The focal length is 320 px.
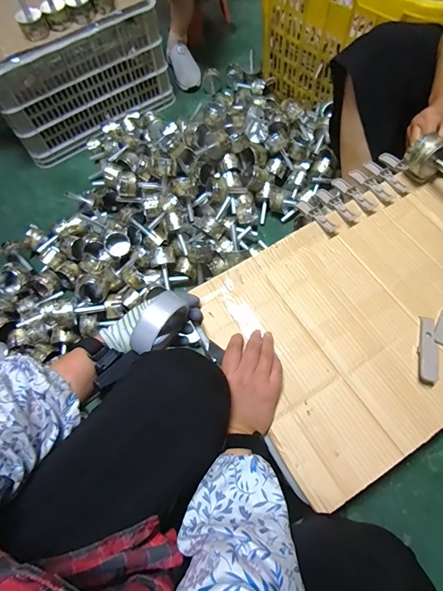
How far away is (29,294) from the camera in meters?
0.805

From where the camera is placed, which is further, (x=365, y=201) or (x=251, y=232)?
(x=251, y=232)

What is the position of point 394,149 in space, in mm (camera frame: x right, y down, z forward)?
(362, -304, 672)

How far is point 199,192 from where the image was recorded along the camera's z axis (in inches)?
35.37

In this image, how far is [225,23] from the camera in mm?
1305

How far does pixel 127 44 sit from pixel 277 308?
3.014 ft

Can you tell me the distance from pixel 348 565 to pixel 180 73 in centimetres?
138.2

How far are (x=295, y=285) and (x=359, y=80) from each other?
46.4cm

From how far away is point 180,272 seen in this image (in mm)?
811

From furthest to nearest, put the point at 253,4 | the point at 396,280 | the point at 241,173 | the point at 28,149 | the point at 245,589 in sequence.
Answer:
the point at 253,4 > the point at 28,149 > the point at 241,173 > the point at 396,280 > the point at 245,589

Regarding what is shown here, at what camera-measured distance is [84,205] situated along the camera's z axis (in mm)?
911

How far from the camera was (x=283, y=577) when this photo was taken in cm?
26.1

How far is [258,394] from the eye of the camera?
0.411 metres

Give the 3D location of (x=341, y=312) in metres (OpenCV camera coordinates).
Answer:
(0.184, 0.026, 0.491)

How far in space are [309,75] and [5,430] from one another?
1.102 meters

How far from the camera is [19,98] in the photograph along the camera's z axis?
86.4cm

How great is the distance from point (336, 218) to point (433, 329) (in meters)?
0.225

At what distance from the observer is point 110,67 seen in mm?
940

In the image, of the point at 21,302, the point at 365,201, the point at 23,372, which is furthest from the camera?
the point at 21,302

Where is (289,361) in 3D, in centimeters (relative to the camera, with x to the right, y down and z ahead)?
(9.8, 9.5, 46.1)

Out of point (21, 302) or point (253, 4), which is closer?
point (21, 302)

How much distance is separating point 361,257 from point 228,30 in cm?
132.3
